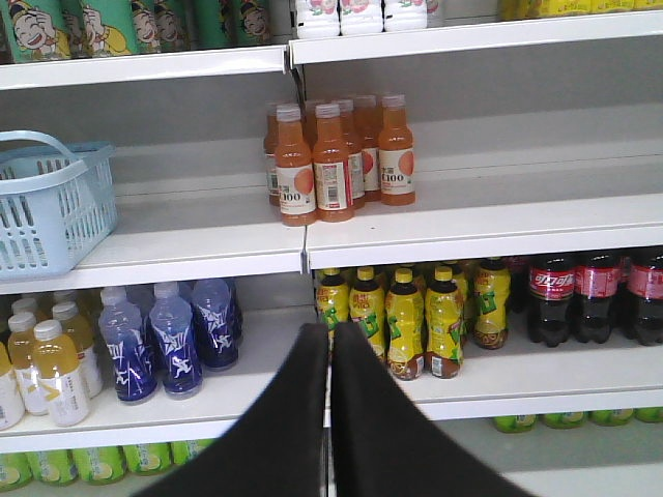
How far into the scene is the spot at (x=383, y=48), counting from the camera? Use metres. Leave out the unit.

0.674

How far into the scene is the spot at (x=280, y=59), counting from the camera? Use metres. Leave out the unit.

0.680

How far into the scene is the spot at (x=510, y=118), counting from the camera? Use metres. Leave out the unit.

1.061

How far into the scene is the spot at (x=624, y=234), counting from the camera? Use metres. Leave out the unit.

0.769

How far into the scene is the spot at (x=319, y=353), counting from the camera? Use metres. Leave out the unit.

0.099

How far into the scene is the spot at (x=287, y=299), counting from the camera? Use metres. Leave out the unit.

1.200

